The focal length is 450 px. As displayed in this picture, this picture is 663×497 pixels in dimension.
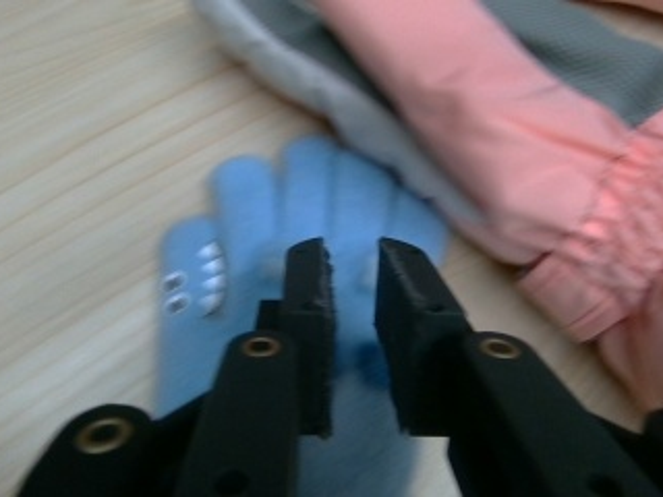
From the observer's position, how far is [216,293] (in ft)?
0.40

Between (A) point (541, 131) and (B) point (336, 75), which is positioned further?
(B) point (336, 75)

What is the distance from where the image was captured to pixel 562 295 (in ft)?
0.38

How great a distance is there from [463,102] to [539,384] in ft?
0.23

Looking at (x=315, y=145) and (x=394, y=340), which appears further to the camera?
(x=315, y=145)

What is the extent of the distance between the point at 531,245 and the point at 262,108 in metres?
0.10

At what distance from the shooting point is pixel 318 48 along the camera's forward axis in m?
0.13

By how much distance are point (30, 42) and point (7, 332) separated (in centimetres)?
10.9

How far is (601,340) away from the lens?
0.12 metres

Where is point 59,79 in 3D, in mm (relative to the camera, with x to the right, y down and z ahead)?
(-97, -60, 155)

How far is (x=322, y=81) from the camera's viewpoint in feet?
0.43

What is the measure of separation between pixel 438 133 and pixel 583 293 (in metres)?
0.05

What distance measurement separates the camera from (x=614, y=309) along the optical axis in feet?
0.35

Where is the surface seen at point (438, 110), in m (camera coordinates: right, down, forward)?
(0.026, -0.034, 0.111)

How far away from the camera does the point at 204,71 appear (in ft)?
0.53

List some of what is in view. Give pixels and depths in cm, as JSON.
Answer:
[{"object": "tabletop", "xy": [7, 156], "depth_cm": 14.1}, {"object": "pink glove", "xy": [537, 133], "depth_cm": 10.8}, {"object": "blue glove", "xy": [247, 247], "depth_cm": 12.2}]

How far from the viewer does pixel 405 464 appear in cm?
9.5

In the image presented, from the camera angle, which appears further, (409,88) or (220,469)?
(409,88)
